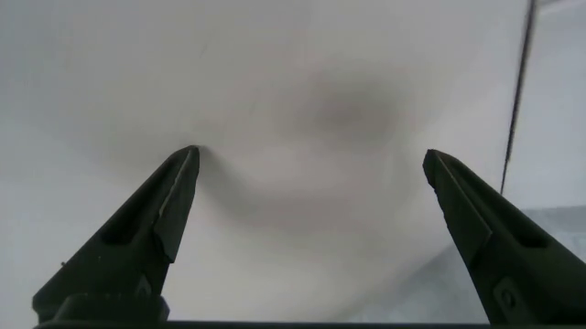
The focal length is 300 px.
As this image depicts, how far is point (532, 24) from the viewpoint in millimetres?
167

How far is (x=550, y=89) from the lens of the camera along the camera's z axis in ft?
0.699

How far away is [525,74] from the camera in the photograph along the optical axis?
20.1cm

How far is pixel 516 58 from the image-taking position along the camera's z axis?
188 millimetres

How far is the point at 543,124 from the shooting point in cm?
25.0

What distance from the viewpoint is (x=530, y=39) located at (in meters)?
0.176
